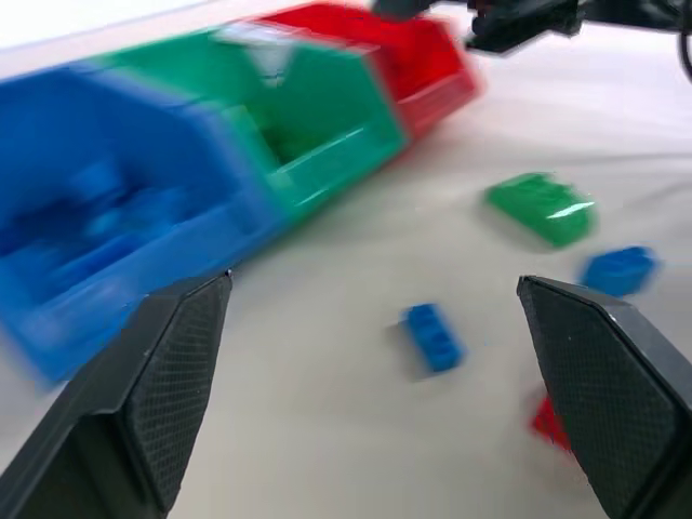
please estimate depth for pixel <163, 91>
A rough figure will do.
9 in
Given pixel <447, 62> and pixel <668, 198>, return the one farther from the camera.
Pixel <447, 62>
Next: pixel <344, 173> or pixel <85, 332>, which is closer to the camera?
Pixel <85, 332>
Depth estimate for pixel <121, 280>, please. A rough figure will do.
7 in
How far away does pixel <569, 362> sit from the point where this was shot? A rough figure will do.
3 in
